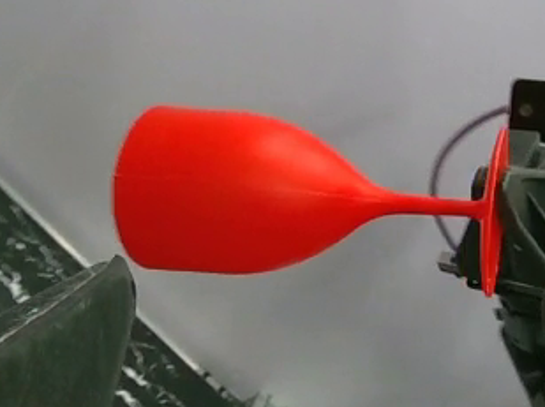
> Camera-wise, point [4, 273] or point [480, 182], which is closer?
Point [480, 182].
> Tell me the distance from the viewpoint to point [246, 399]. Measure in centimetres.
94.9 cm.
> Report the depth value at point [413, 7]. Measure in centimetres.
70.5 cm.
> distance point [413, 7] and point [154, 189]
Measure in centimetres.
48.3 cm.
> How far away from the viewer does point [57, 249] sit? Measure in centimetres.
87.0 cm.
> what is distance of point [154, 189] to the camera
Measure in centimetres.
31.1 cm.
> distance from camera to point [434, 9]? Measure in centimetres.
70.0 cm.
> Compute the norm of the vector from point [4, 273] to point [57, 249]. Measure in centimetres.
9.2 cm.
